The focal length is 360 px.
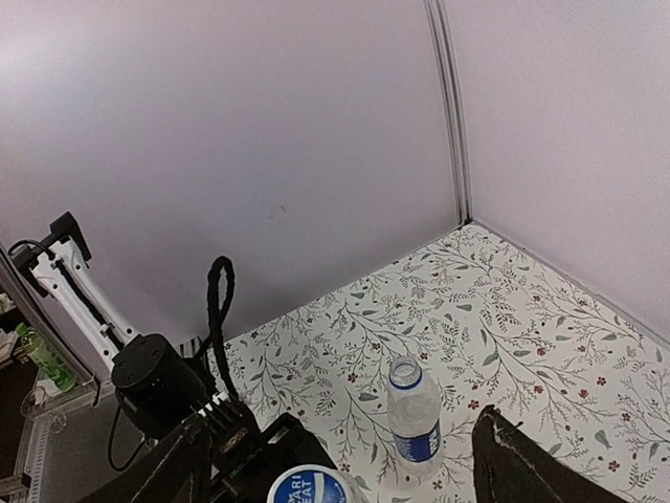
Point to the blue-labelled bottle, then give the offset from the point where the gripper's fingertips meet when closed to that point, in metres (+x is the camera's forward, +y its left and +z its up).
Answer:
(414, 420), offset (0.224, -0.074, -0.115)

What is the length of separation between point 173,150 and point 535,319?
0.718m

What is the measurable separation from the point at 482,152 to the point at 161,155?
2.196ft

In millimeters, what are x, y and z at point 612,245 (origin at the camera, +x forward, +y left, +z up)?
(497, -485, 7)

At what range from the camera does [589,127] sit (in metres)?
0.456

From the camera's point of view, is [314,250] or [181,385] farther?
[314,250]

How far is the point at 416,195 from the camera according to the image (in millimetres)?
832

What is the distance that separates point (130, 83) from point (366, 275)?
67.0 cm

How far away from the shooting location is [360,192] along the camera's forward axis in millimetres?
770

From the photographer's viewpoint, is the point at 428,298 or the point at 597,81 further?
the point at 428,298

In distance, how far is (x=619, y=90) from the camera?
0.374 m

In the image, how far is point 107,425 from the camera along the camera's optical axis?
57.7 centimetres

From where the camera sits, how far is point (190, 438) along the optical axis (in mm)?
74

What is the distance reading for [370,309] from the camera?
707 millimetres

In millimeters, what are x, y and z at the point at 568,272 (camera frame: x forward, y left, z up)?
(626, -477, -48)

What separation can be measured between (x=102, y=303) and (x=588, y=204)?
29.03 inches

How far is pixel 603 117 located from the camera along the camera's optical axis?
423 millimetres

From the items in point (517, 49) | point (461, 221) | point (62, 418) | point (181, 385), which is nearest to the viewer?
point (181, 385)
